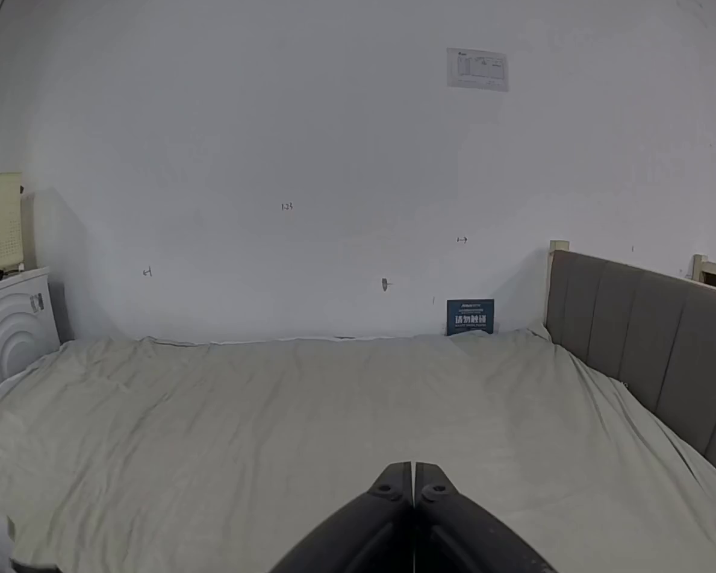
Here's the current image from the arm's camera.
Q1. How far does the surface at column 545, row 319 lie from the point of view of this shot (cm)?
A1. The camera is 106.2cm from the surface at column 545, row 319.

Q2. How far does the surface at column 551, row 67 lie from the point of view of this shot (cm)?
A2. The camera is 99.3cm from the surface at column 551, row 67.

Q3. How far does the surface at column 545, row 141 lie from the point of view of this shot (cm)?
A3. The camera is 105.3cm from the surface at column 545, row 141.

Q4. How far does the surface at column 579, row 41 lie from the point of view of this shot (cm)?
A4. The camera is 94.9cm from the surface at column 579, row 41.

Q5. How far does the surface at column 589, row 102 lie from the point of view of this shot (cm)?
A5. The camera is 99.8cm from the surface at column 589, row 102.

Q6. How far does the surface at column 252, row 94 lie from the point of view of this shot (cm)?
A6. The camera is 112.1cm from the surface at column 252, row 94.

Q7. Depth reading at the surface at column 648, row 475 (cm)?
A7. About 33.8cm from the camera.

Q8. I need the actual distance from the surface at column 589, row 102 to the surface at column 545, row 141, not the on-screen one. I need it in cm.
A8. roughly 28.5cm

